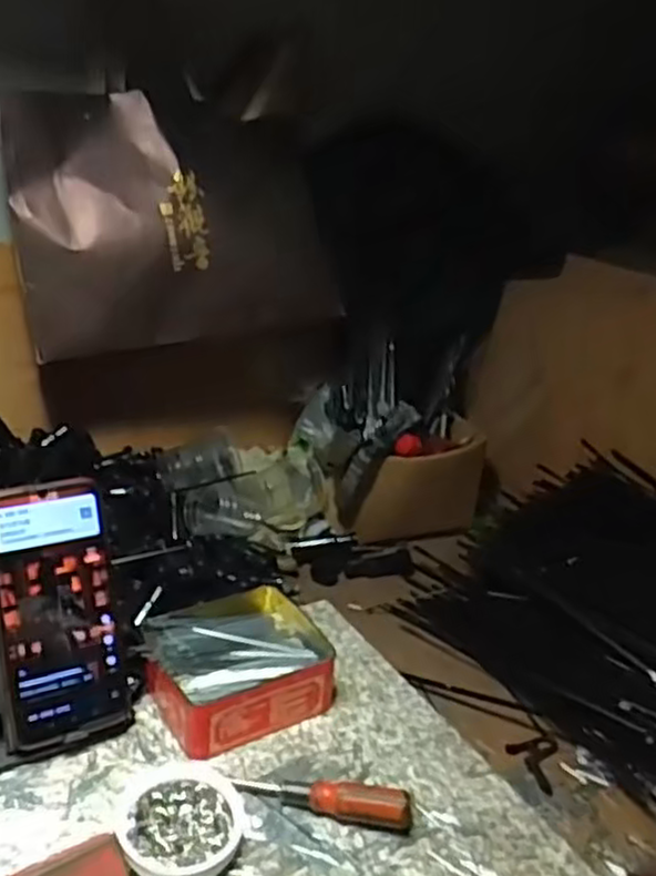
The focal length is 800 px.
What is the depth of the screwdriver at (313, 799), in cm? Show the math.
Edges: (230, 782), (413, 814)
True size across the view ≈ 11.7 cm
Size in the image = √((413 - 230)² + (814 - 782)²) = 186 px
Depth = focal length × true size / size in the image = 800 × 11.7 / 186 = 50.3 cm
